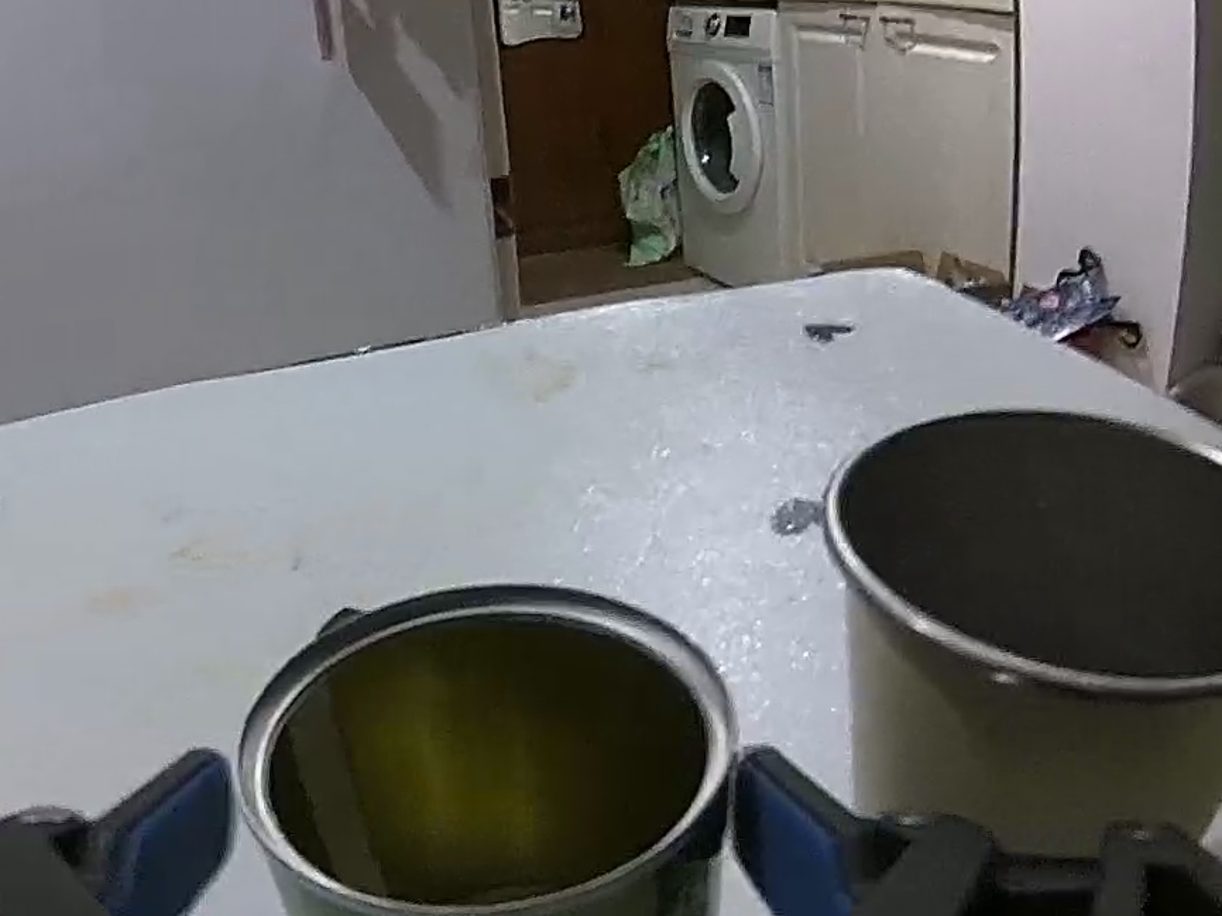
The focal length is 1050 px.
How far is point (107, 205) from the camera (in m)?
1.016
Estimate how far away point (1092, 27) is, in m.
1.340
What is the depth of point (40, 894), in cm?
7.7
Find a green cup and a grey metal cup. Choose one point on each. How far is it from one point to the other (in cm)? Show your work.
Green cup: pixel (479, 785), depth: about 16.3 cm
Grey metal cup: pixel (1090, 607), depth: about 16.6 cm
Offset across the image: about 11.2 cm
Depth offset = 16.6 - 16.3 = 0.3 cm
Straight-line distance = sqrt(offset across the image^2 + depth offset^2) = sqrt(11.2^2 + 0.3^2) = 11.2 cm
